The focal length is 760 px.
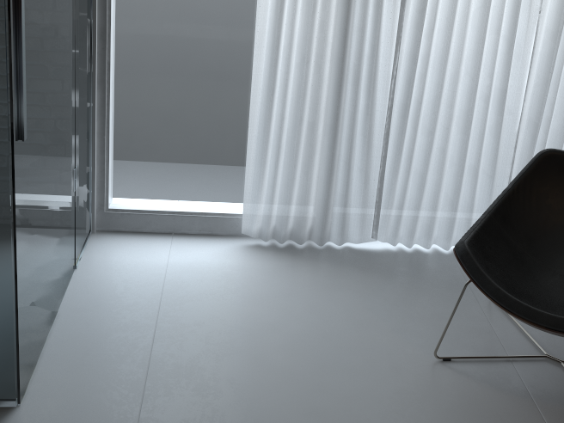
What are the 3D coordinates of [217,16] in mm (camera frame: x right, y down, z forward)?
(-276, -833, 3214)

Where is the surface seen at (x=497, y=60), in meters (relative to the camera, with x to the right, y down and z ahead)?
(0.95, -0.66, 3.26)

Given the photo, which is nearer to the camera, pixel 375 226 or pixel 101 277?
pixel 101 277

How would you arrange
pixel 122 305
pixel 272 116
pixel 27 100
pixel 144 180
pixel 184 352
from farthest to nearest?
pixel 144 180, pixel 272 116, pixel 122 305, pixel 184 352, pixel 27 100

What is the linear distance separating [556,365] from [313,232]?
4.06 ft

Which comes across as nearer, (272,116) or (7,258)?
(7,258)

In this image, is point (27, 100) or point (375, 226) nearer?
point (27, 100)

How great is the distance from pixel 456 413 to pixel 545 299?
0.52 metres

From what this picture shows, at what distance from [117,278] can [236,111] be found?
2.87ft

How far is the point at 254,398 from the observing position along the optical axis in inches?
99.8

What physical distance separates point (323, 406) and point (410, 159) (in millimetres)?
1290

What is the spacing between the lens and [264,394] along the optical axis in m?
2.56

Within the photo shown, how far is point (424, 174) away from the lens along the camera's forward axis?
3405 mm

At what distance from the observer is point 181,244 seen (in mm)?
3473

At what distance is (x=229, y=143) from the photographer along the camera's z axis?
136 inches

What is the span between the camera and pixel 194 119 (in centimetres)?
340

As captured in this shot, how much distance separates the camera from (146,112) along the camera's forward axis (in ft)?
11.1

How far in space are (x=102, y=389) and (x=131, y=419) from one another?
0.18 metres

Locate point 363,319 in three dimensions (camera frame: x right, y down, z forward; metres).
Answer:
(0.32, 0.42, 3.00)

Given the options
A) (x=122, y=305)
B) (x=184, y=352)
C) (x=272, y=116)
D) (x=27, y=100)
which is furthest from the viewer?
(x=272, y=116)

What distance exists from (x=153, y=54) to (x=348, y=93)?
0.86 m

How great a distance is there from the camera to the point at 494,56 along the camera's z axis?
10.5 feet

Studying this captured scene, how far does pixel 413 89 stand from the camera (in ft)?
10.8
